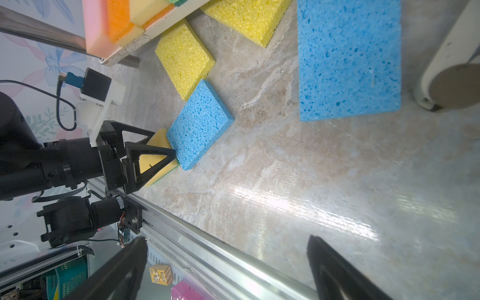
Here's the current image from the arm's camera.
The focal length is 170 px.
**How far should you strafe to line up with the blue sponge at pixel 349,31? Give it in m. Round it. Format: JSON Positive means left.**
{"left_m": -0.11}

**How far away is the pink sponge at pixel 100,47 from the hand's fingertips? Give it in m. Round it. Format: JSON**
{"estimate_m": 0.36}

**Is the mustard yellow sponge at pixel 187,60 positioned to the left or right of the gripper in this frame? Format: JSON**
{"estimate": "left"}

**Estimate how far from the lens the mustard yellow sponge at pixel 187,60 is. Give it in m. Round it. Format: JSON**
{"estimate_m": 0.26}

**After going 0.16 m forward, am I still short of the blue sponge at pixel 349,31? Format: JSON**
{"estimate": false}

